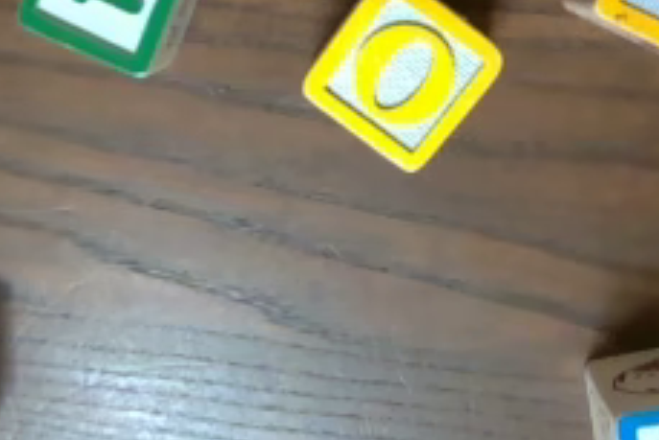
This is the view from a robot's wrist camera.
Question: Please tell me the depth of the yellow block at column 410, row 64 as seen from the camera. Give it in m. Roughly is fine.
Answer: approximately 0.18 m

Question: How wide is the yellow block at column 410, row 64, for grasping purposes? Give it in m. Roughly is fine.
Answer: approximately 0.03 m

